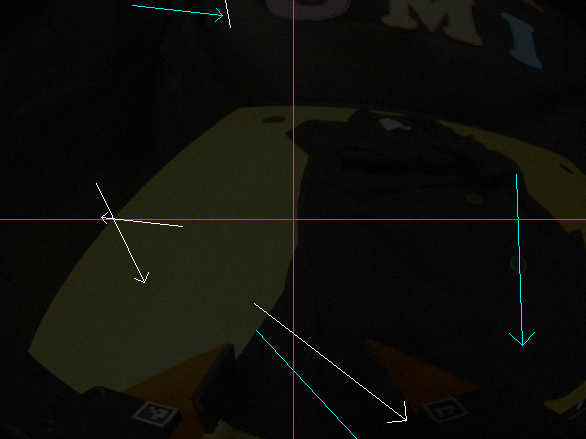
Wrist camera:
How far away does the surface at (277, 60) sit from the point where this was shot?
About 67.1 cm
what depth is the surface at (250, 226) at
About 24.8 cm
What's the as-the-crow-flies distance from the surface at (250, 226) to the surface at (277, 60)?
About 72.3 cm
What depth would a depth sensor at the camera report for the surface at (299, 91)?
About 74.1 cm
